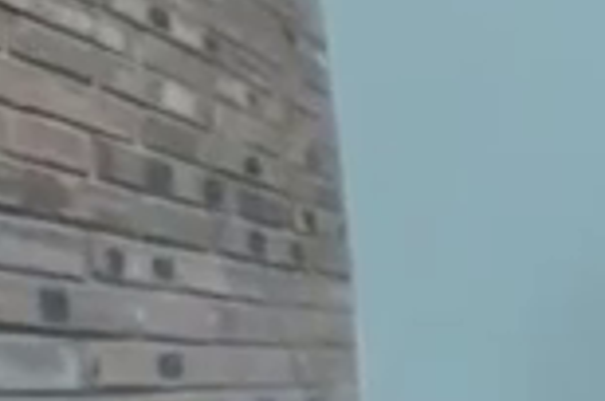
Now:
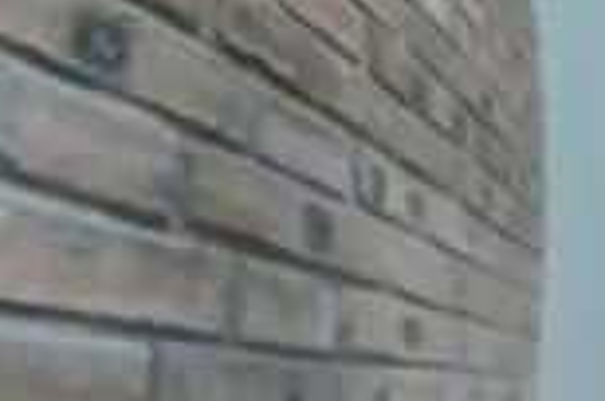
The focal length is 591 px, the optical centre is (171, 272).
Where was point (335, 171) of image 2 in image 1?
[68, 260]
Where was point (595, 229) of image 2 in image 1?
[389, 247]
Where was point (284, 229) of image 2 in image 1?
[19, 311]
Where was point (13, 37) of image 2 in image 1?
out of view
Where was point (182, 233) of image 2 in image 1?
out of view
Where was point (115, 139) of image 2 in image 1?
out of view
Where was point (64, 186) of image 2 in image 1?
out of view
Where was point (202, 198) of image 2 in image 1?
out of view
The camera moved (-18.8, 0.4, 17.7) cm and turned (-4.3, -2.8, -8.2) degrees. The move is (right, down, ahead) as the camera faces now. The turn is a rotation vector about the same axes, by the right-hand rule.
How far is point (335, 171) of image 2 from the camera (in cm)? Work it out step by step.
In image 1: (68, 260)
Lens distortion: small
Without the rotation = (68, 260) rotated by (4.3, 2.8, 8.2) degrees = (103, 203)
Shift in x = 103 - 335 = -232 px
Pixels from centre = 103 - 171 = -68 px
Depth = (focal length * move right - pixels from centre * move ahead) / shift = (591 * (-18.8) - (-68) * 17.7) / (-232) = (-11110.8 - (-1203.6)) / (-232) = -9907.2 / (-232) = 42.7 cm
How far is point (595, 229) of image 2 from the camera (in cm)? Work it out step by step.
In image 1: (389, 247)
Lens distortion: too large to triangulate
Depth by eye: about 72.9 cm
